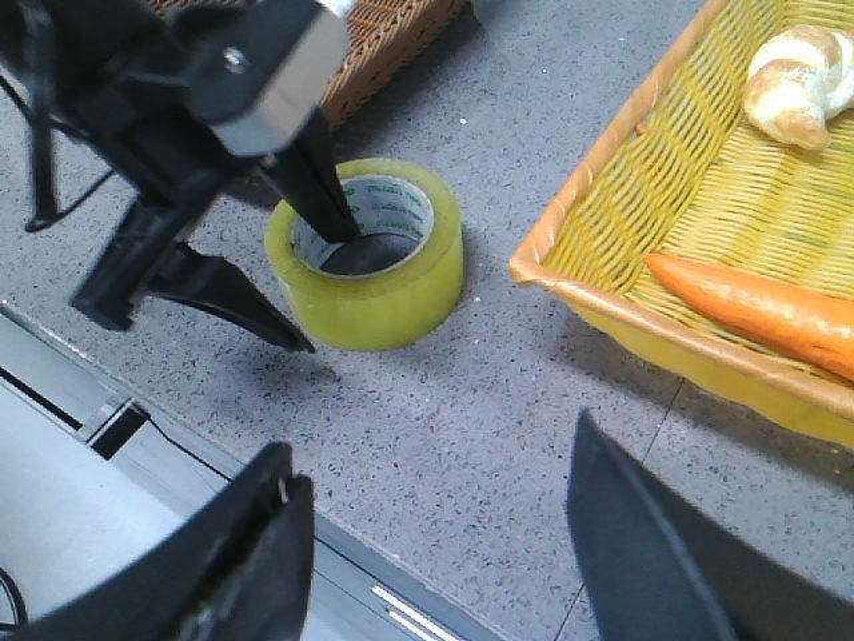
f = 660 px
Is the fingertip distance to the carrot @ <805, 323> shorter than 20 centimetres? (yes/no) No.
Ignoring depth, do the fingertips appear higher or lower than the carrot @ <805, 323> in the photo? Lower.
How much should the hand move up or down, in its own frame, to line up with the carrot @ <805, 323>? Down: 4.2 centimetres.
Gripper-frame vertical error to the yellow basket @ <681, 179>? Up: 0.2 centimetres.
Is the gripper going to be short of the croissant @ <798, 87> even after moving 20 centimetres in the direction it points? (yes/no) Yes.
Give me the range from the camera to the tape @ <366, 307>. 34.2 centimetres.
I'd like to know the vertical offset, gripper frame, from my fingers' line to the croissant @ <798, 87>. Up: 5.4 centimetres.
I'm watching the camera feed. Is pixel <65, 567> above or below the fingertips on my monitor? Below.
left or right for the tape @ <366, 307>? Left.
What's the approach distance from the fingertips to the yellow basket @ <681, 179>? 30.2 centimetres.
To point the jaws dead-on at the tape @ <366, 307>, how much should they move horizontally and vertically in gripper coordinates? Left: 3.4 centimetres, then down: 5.1 centimetres.
